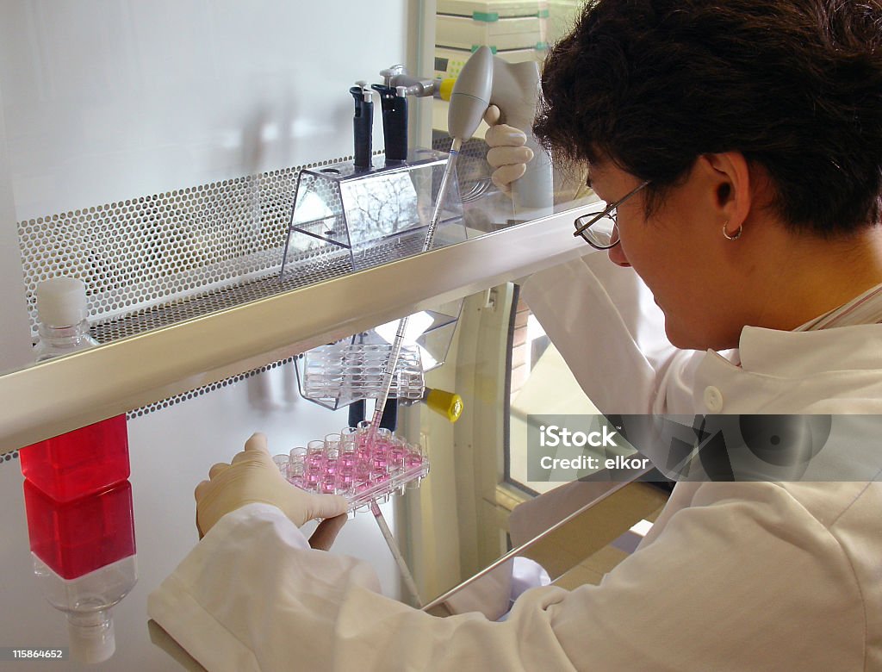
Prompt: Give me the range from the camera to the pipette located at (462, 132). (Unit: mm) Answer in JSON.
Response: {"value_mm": 1252}

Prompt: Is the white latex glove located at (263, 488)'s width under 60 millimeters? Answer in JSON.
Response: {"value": false}

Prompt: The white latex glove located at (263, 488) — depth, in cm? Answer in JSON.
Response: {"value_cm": 108.0}

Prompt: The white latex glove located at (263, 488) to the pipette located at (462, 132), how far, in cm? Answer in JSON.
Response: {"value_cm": 40.6}

